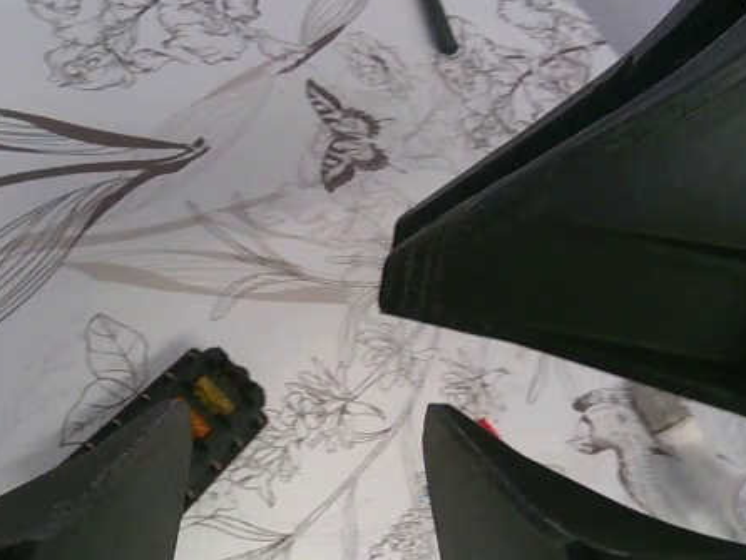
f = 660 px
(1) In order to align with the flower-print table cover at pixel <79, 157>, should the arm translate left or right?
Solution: left
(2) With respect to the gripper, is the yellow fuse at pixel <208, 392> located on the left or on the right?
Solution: left
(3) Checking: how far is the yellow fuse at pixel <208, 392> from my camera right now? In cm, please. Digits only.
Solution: 28.1
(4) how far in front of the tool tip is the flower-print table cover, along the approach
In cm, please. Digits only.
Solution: 21.2
